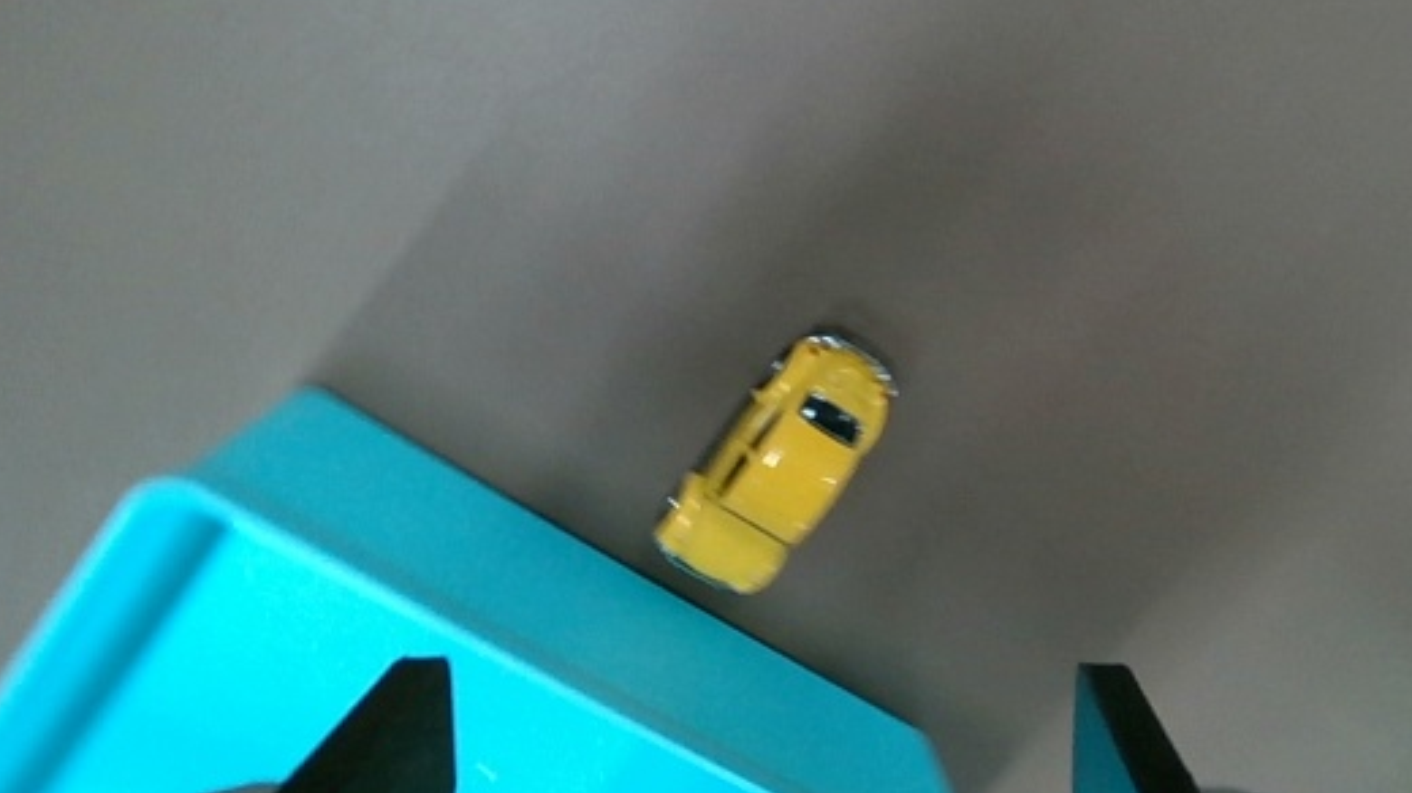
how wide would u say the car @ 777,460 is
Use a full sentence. From the image, the width of the car @ 777,460 is estimated at 1.9 inches.
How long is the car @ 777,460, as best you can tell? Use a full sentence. At full length, the car @ 777,460 measures close to 4.2 inches.
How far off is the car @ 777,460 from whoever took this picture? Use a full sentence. By my estimate, the car @ 777,460 is 14.9 inches from the camera.
